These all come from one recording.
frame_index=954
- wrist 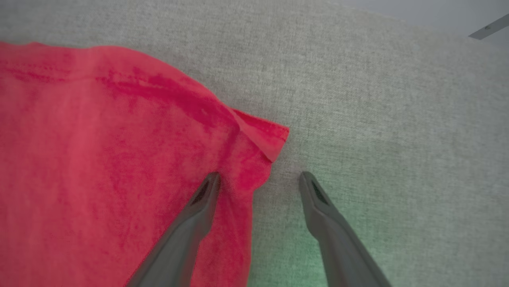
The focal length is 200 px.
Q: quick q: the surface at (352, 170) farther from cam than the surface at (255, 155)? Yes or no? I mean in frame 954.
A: Yes.
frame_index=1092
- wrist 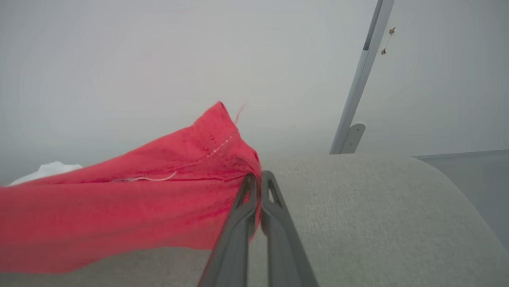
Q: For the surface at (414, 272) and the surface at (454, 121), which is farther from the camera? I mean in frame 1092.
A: The surface at (454, 121).
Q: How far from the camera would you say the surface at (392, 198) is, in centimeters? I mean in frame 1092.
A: 26.6 cm.
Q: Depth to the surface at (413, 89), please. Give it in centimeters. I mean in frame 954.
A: 13.7 cm.
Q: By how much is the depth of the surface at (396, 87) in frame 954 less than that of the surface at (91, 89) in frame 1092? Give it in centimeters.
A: 22.2 cm.
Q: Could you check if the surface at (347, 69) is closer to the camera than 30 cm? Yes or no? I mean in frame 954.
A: Yes.
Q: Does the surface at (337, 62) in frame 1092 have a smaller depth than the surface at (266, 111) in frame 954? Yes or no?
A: No.
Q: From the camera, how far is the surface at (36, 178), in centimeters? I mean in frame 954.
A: 10.1 cm.
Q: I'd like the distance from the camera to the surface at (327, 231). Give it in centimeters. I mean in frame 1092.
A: 23.5 cm.
